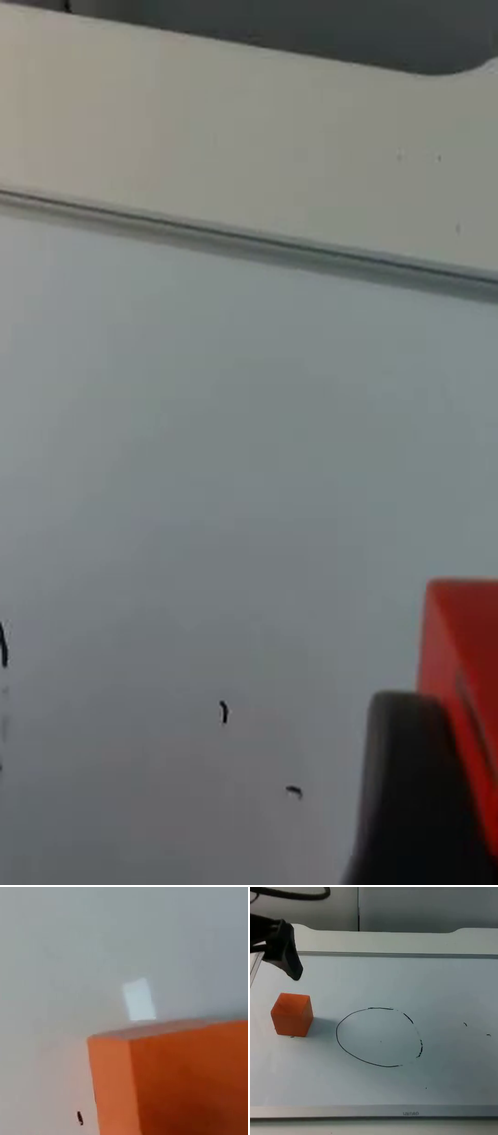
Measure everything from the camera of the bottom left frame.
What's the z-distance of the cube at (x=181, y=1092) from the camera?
~0.182 m
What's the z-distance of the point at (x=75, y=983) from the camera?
~0.229 m
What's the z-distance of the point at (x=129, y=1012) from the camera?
~0.237 m
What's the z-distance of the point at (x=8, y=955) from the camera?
~0.220 m
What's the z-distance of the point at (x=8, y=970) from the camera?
~0.220 m
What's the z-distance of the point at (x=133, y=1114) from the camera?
~0.180 m
